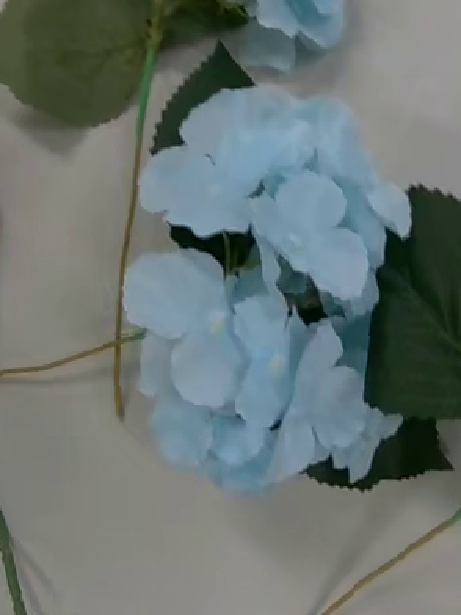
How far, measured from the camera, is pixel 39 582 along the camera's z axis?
35.4 centimetres

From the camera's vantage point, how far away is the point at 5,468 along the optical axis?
0.37m

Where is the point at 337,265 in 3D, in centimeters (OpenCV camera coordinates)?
(3.9, -1.5, 22.4)

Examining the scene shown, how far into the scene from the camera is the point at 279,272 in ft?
0.73

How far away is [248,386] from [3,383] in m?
0.21

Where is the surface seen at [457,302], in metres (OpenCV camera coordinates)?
(0.086, -0.002, 0.230)

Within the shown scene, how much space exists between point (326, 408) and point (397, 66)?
181mm

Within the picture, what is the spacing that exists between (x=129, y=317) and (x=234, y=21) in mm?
199

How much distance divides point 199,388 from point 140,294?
0.04 meters

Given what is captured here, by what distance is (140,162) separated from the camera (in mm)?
358

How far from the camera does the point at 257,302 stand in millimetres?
224

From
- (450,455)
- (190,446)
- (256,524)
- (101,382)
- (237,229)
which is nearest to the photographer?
(237,229)

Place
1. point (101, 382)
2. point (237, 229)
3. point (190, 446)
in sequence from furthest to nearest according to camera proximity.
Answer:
point (101, 382) → point (190, 446) → point (237, 229)

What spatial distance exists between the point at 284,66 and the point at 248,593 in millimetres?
275

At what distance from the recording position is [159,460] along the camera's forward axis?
0.34 meters

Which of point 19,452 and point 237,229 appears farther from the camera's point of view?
point 19,452

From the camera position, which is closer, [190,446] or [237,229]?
[237,229]

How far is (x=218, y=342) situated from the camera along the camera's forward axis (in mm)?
222

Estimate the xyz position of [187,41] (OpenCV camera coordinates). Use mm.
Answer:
(-24, -148, 353)

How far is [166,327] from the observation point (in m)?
0.22

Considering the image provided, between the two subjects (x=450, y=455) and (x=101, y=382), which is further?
(x=101, y=382)

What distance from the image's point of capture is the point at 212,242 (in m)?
0.24

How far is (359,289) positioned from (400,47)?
0.15 m
